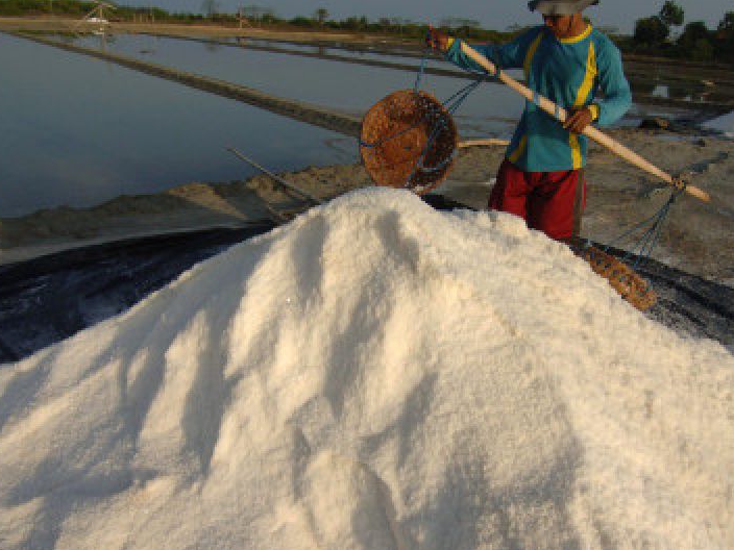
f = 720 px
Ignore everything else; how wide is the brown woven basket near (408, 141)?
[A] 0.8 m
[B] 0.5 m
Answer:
[B] 0.5 m
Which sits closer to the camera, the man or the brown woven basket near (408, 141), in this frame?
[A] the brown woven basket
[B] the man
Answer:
[B] the man
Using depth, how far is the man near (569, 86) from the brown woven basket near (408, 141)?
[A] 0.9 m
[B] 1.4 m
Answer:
[A] 0.9 m
